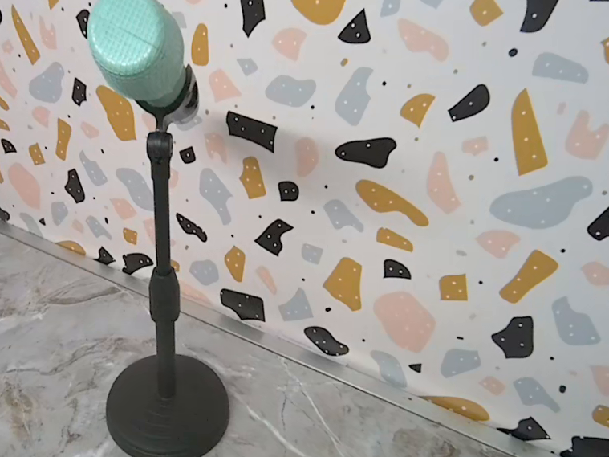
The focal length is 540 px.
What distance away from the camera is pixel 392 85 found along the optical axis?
467mm

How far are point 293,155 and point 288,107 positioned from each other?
4.2 cm

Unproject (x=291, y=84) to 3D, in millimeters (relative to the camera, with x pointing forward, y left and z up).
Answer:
(496, 16, 116)

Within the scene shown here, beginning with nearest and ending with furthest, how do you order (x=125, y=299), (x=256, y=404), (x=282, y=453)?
(x=282, y=453), (x=256, y=404), (x=125, y=299)

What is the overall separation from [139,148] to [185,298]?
17.6cm

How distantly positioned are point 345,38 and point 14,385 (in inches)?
16.51

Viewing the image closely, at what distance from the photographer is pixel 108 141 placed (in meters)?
0.59

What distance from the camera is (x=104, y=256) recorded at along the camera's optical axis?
0.67 metres

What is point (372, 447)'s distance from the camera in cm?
49.1

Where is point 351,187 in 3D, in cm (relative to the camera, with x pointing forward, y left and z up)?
(51.6, -3.8, 3.3)

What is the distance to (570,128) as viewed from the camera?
17.30 inches

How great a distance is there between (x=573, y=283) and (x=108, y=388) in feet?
1.34

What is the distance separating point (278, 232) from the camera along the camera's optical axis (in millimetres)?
564

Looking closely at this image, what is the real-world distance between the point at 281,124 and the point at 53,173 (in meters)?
0.32

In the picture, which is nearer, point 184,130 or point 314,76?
point 314,76

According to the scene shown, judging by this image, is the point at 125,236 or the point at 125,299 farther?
the point at 125,236

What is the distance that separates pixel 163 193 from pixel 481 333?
1.047 ft

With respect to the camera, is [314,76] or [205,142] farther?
[205,142]

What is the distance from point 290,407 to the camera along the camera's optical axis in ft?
1.68

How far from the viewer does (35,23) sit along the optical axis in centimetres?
56.0

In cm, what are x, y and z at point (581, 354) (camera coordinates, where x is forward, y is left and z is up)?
(50.2, -22.1, -10.0)

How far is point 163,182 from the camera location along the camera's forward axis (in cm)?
36.5

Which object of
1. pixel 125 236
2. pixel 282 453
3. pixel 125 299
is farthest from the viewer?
pixel 125 236
